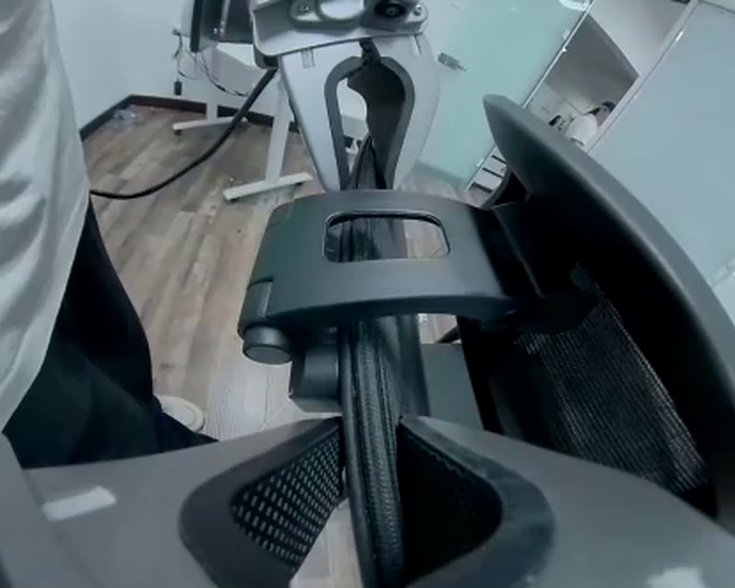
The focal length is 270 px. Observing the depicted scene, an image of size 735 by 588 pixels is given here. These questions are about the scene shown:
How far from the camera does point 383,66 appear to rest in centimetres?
14.6

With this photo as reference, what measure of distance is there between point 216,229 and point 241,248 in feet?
0.697

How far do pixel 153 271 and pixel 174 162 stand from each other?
1.046 metres

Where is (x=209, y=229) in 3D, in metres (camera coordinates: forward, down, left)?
(1.411, -0.372, 0.913)

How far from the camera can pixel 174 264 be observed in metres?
1.210

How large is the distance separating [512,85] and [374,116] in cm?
301.5

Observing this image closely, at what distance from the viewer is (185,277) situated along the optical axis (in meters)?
1.196

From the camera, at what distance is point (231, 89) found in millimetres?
1535

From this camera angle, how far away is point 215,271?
50.25 inches

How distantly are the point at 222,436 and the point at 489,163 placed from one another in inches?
136.98

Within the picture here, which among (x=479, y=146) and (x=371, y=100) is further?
(x=479, y=146)

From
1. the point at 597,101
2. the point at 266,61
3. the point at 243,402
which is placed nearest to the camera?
the point at 266,61

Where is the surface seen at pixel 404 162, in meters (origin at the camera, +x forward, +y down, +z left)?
(0.173, -0.091, -0.025)

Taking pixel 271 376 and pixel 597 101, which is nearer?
pixel 271 376

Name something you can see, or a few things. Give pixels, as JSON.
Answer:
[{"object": "slotted black bracket", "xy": [376, 261]}]

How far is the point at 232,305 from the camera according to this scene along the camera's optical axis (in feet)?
3.990

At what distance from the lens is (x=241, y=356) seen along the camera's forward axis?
109.8 centimetres

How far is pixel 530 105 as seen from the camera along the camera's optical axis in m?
2.227
